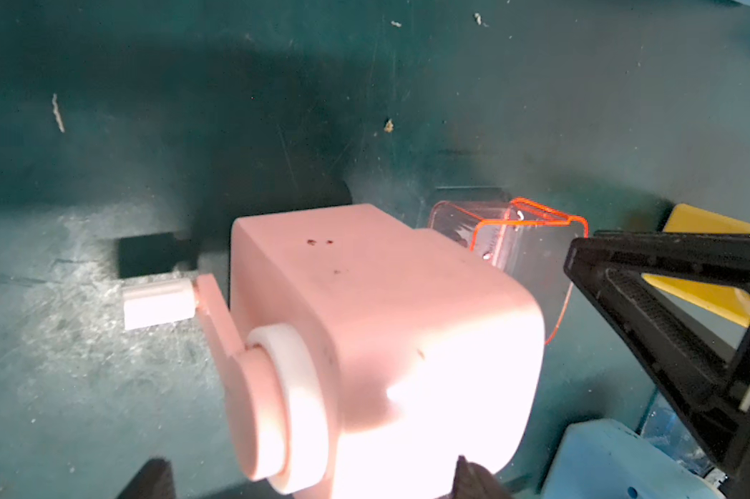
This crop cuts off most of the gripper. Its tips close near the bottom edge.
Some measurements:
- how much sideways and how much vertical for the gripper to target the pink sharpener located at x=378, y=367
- right 1.3cm and up 1.9cm
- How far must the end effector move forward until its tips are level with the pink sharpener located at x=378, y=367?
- 1.3cm
